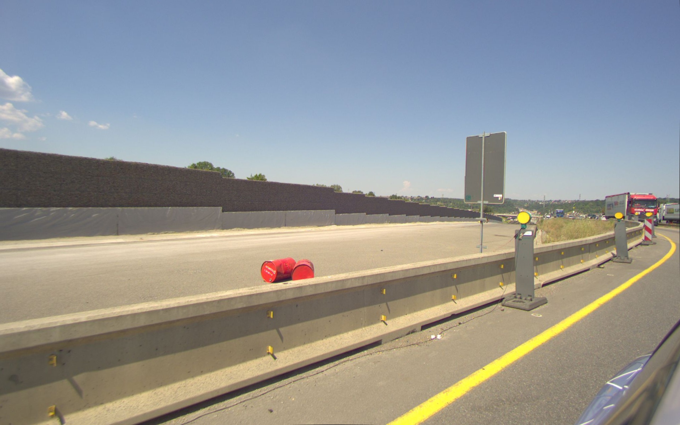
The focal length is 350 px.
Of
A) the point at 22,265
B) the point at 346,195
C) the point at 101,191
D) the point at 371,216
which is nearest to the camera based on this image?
the point at 22,265

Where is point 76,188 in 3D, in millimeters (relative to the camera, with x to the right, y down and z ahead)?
(-15888, -1162, 21550)

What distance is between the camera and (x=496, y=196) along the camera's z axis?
405 inches

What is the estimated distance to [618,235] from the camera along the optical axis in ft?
36.1

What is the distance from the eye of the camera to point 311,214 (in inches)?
1705

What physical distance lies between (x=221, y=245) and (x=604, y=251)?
15.6 meters

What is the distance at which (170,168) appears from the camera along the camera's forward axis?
1062 inches

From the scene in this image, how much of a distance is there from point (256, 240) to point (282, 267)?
1209 cm

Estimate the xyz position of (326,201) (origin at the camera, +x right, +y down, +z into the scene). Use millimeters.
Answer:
(-1268, -888, 46740)

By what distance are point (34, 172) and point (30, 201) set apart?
1.61m

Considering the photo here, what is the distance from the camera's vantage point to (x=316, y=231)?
105 ft

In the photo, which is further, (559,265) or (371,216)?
(371,216)

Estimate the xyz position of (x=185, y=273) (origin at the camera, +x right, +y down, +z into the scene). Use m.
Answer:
(-4.36, 1.82, 10.18)

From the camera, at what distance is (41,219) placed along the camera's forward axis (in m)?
19.9

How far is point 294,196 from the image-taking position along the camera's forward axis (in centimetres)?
4080

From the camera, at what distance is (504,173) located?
10.1m

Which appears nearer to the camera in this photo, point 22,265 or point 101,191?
point 22,265

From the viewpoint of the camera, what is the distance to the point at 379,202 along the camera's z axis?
62376 mm

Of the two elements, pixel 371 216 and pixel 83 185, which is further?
pixel 371 216

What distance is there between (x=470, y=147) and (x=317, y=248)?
959 cm

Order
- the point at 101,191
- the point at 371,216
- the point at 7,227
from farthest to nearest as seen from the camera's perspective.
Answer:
the point at 371,216 > the point at 101,191 > the point at 7,227

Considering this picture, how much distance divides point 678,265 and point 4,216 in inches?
1111

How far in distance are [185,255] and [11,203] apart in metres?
12.6
